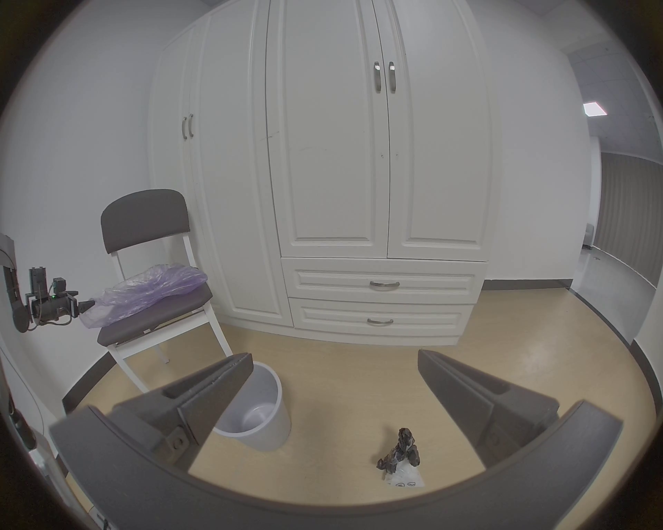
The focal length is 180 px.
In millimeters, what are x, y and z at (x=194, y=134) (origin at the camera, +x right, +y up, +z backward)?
(-581, 558, -531)

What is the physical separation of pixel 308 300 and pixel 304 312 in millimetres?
73

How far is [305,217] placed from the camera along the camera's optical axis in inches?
23.97

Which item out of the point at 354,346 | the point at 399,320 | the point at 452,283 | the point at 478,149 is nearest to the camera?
the point at 478,149

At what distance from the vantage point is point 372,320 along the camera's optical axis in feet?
2.40

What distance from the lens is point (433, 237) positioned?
554mm

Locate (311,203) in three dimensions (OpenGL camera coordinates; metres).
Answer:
(-0.066, 0.211, -0.585)

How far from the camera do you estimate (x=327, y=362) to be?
732 millimetres

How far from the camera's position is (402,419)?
465mm

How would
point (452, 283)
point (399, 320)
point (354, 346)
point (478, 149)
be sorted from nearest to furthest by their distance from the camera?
point (478, 149)
point (452, 283)
point (399, 320)
point (354, 346)

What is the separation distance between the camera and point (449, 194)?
48.8cm

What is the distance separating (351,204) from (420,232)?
0.813 feet

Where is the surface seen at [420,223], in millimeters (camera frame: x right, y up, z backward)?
(291, 140, -545)

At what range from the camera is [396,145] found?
18.24 inches

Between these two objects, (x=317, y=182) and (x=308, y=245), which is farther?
(x=308, y=245)

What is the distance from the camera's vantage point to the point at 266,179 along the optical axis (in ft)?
1.88

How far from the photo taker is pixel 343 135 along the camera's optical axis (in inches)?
18.87

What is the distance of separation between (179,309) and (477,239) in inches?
37.88

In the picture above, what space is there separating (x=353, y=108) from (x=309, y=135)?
161mm

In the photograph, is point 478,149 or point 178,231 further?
point 178,231

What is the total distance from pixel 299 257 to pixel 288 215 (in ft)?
0.54

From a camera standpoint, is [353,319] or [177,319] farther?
[353,319]

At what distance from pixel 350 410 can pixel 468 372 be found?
0.66 m
